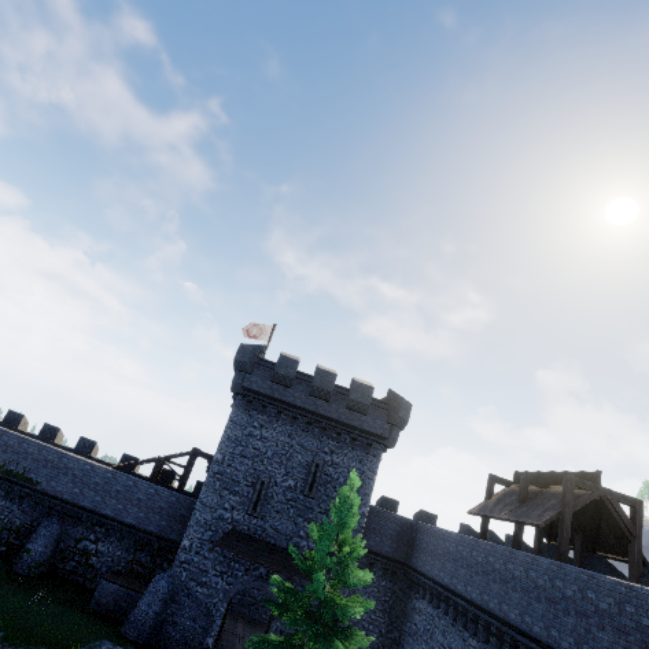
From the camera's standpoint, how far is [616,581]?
14220mm

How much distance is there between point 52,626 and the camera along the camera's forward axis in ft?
65.5

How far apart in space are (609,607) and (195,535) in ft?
64.6

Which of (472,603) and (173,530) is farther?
(173,530)

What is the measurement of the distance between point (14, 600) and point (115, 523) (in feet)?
21.7

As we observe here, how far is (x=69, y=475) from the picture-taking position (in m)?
27.5

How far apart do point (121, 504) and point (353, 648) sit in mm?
17248

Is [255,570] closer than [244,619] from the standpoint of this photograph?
Yes

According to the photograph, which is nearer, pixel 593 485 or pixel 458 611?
pixel 593 485

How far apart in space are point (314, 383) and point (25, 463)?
19628 mm

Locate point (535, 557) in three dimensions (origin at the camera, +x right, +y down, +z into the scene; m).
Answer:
(7.84, 8.88, 17.86)

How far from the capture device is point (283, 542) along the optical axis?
2588 cm

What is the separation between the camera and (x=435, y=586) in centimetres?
2465

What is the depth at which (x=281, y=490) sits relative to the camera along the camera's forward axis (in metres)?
26.8

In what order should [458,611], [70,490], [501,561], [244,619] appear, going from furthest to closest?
[244,619] > [70,490] > [458,611] > [501,561]

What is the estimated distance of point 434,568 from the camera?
25228mm

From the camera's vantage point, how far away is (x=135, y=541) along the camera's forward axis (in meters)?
27.4

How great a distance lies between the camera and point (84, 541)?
27.0m

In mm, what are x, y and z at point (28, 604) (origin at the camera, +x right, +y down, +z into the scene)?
(-15125, 14278, 21431)

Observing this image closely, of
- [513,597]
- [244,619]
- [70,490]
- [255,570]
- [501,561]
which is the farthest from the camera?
[244,619]

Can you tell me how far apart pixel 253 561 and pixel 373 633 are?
9.17 m

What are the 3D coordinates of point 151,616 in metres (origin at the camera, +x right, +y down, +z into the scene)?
(-9.29, 15.54, 23.03)

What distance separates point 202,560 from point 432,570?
12.8 meters
